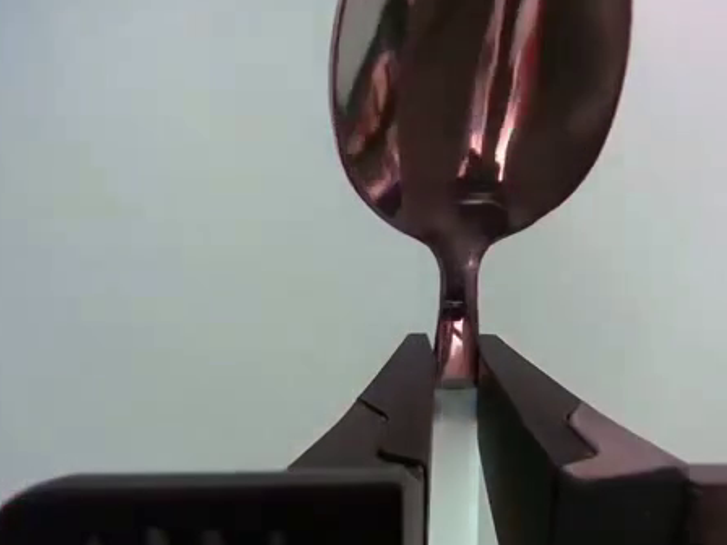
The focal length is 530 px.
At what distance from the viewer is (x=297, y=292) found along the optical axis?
193 millimetres

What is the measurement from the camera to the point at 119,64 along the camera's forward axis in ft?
0.705

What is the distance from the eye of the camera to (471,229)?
0.094m

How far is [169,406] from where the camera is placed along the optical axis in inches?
7.74

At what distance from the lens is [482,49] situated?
86mm

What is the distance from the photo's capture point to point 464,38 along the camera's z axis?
0.085 metres

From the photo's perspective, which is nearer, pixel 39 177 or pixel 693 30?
pixel 693 30

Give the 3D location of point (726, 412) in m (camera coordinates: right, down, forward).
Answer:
(0.121, 0.047, 0.164)

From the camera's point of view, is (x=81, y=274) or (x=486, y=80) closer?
(x=486, y=80)

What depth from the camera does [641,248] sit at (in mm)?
175

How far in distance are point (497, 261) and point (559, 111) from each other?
0.320 feet

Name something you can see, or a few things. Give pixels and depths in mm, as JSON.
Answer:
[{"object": "spoon", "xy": [477, 98], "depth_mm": 88}]

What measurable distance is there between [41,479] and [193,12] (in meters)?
0.183

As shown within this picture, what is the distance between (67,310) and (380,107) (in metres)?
0.166

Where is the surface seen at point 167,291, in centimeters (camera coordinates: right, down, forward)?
(-7.1, 0.7, 20.1)

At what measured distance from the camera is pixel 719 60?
0.177 meters

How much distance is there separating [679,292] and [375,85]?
138 mm

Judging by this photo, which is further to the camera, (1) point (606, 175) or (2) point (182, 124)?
(2) point (182, 124)
